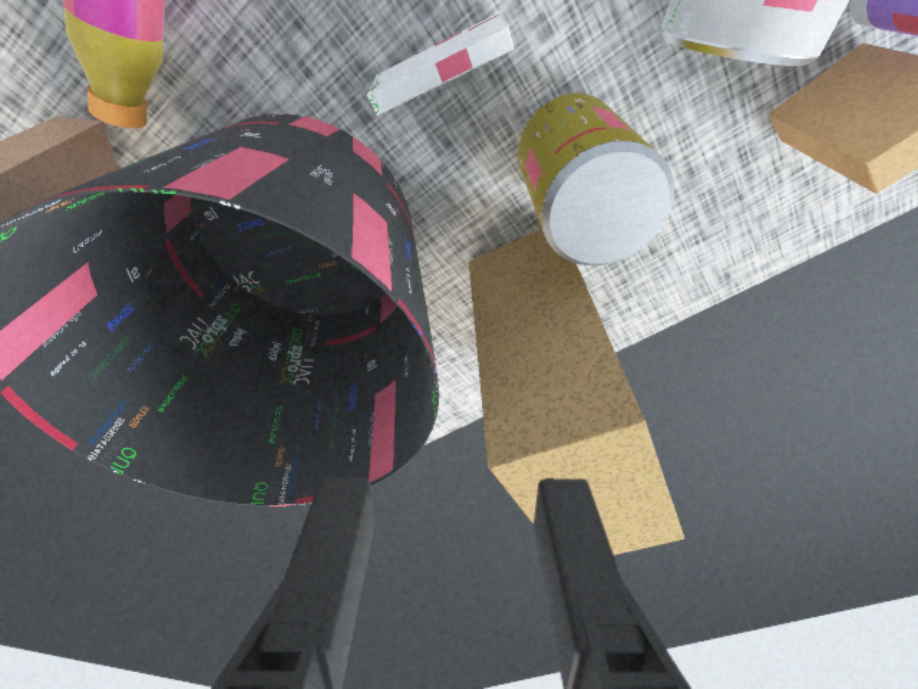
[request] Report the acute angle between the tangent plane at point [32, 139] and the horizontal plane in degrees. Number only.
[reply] 90
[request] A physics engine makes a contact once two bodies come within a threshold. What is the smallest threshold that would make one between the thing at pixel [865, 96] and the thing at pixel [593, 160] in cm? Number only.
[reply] 11
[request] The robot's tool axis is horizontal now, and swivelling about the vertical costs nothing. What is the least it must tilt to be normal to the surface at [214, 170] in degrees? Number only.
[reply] 7
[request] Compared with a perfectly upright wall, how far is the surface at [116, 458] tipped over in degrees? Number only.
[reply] 6
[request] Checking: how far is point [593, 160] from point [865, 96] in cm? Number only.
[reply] 19
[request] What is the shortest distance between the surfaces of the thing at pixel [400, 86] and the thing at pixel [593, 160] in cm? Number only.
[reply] 5
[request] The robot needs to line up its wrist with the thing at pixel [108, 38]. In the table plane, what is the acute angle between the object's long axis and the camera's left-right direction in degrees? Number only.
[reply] 65
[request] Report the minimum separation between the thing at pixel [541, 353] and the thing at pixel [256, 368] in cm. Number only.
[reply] 3
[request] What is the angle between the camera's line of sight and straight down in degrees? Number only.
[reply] 41
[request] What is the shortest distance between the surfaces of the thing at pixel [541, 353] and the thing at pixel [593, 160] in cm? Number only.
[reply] 2
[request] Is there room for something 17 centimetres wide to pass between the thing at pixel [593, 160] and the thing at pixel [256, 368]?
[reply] No
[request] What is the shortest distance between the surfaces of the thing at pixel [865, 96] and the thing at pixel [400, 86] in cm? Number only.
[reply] 20
